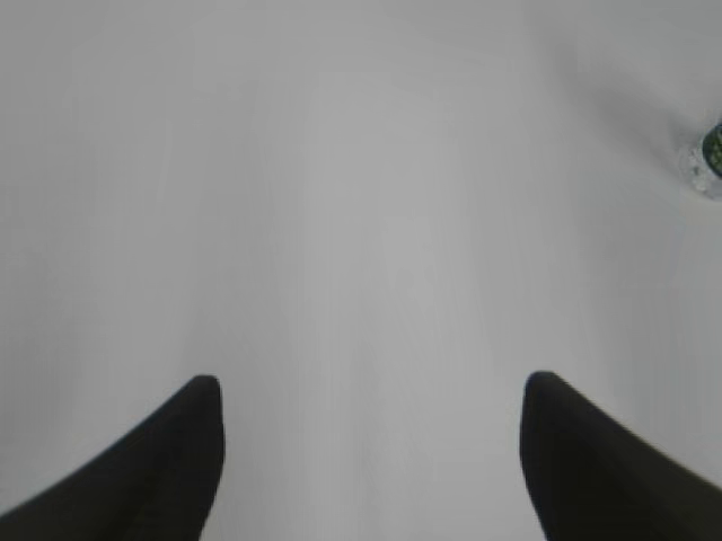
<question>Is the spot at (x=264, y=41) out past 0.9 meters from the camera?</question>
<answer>No</answer>
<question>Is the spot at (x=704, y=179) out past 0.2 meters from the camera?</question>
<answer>Yes</answer>
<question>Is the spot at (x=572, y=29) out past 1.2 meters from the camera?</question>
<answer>No</answer>
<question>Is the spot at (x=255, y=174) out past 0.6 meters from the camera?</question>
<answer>No</answer>
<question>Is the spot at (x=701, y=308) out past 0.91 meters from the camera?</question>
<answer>No</answer>
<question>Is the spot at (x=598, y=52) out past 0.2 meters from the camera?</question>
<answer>Yes</answer>
